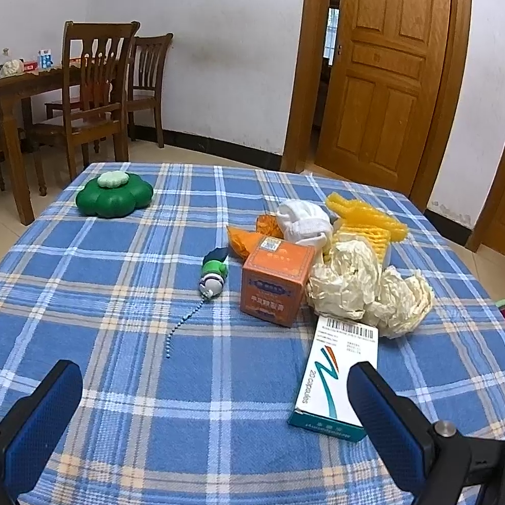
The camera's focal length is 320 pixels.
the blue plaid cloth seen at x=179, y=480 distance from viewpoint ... 14.5 cm
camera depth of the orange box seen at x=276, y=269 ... 21.6 cm
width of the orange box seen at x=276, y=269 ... 4.6 cm
